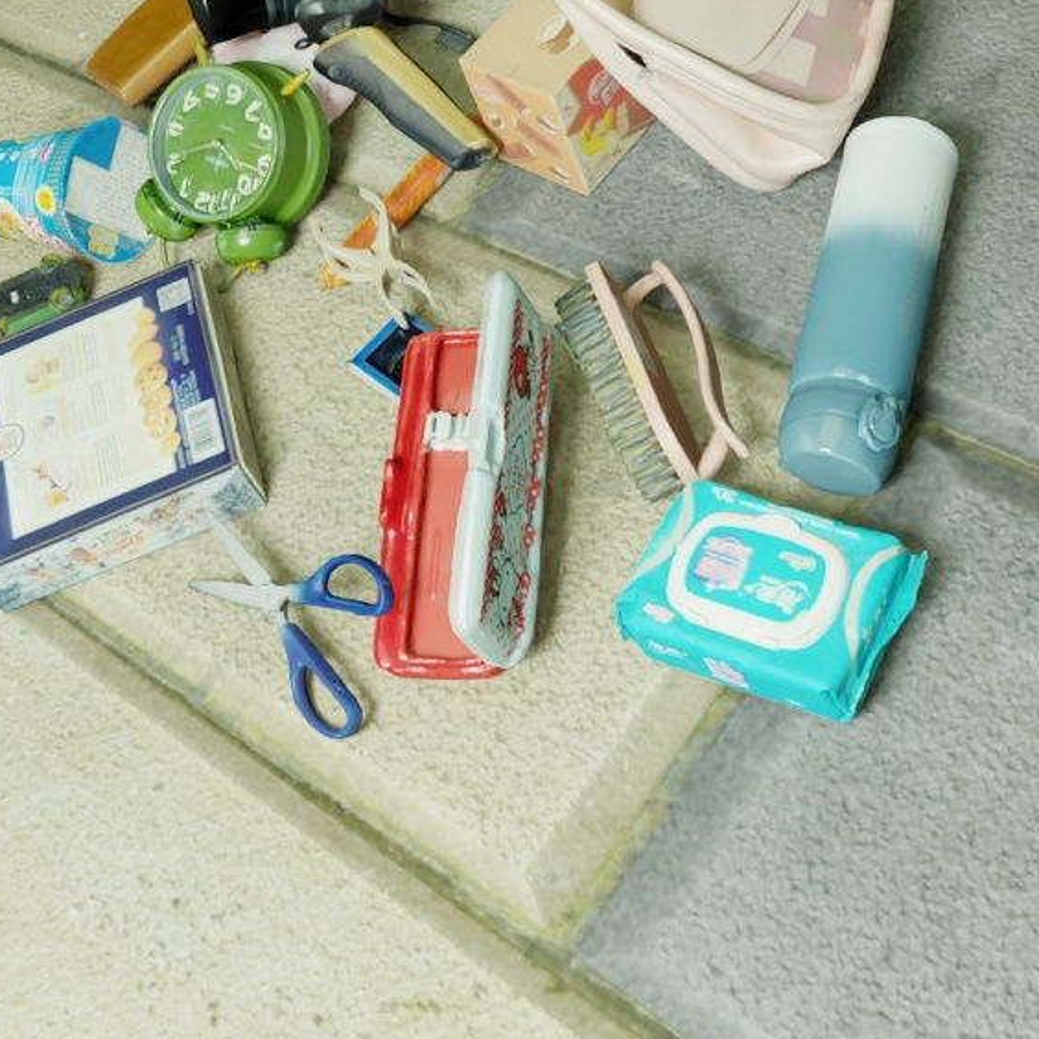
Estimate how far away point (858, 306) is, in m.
0.870
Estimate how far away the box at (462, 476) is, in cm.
89.0
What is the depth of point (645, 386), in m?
0.891
